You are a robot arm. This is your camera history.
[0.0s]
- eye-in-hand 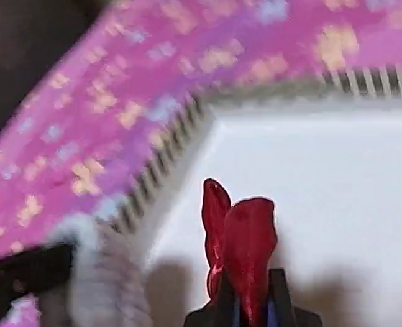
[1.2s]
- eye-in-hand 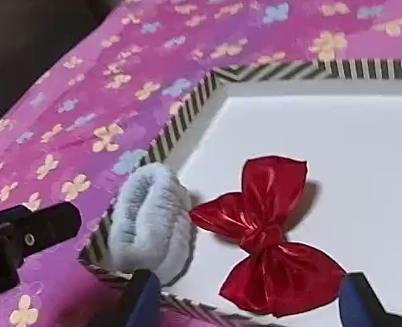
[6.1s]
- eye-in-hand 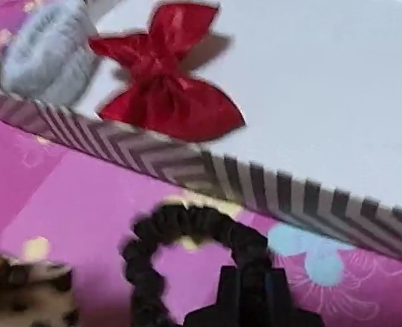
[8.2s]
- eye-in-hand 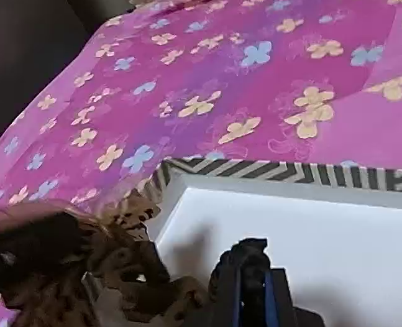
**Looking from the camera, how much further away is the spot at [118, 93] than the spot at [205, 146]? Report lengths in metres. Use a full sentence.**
The difference in camera distance, the spot at [118, 93] minus the spot at [205, 146], is 0.187 metres.

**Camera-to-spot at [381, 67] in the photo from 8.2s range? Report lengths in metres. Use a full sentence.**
From the lens, the spot at [381, 67] in the photo from 8.2s is about 0.332 metres away.

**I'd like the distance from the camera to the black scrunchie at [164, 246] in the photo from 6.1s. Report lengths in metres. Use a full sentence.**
The depth of the black scrunchie at [164, 246] in the photo from 6.1s is 0.160 metres.

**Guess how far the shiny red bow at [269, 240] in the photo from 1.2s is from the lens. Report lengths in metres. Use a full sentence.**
Measured from the camera, the shiny red bow at [269, 240] in the photo from 1.2s is 0.218 metres away.

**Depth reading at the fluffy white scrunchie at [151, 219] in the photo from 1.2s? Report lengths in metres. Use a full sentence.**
The distance from the camera to the fluffy white scrunchie at [151, 219] in the photo from 1.2s comes out to 0.242 metres.

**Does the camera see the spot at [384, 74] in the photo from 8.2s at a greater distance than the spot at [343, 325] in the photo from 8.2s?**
Yes

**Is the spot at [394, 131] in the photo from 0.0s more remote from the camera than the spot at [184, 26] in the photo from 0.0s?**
No

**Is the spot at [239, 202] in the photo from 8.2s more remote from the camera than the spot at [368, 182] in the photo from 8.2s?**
Yes

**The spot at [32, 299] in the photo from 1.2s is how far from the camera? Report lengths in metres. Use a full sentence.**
The estimated depth of the spot at [32, 299] in the photo from 1.2s from the camera is 0.295 metres.

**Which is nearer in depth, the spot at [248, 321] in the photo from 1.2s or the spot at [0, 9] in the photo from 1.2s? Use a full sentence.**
Weighing the spot at [248, 321] in the photo from 1.2s against the spot at [0, 9] in the photo from 1.2s for camera distance, the nearer is the spot at [248, 321] in the photo from 1.2s.

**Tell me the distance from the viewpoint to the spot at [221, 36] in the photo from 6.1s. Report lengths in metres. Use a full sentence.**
The spot at [221, 36] in the photo from 6.1s is at a depth of 0.247 metres.

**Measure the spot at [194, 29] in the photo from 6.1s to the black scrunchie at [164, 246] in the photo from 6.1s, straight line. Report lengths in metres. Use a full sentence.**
Taking depth into account, the spot at [194, 29] in the photo from 6.1s and the black scrunchie at [164, 246] in the photo from 6.1s are 0.128 metres apart.

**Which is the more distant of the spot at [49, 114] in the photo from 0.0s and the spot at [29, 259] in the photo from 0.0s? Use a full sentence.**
For the spot at [49, 114] in the photo from 0.0s versus the spot at [29, 259] in the photo from 0.0s, the deeper object is the spot at [49, 114] in the photo from 0.0s.

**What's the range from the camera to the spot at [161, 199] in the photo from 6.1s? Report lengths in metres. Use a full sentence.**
From where the picture was taken, the spot at [161, 199] in the photo from 6.1s is about 0.177 metres away.

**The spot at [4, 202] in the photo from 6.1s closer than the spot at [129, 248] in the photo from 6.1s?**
No

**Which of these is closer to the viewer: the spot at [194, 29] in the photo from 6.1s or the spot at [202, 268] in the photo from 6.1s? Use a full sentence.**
For the spot at [194, 29] in the photo from 6.1s versus the spot at [202, 268] in the photo from 6.1s, closer to the camera is the spot at [202, 268] in the photo from 6.1s.

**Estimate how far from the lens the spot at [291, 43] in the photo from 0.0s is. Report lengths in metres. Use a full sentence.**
The distance from the camera to the spot at [291, 43] in the photo from 0.0s comes out to 0.367 metres.

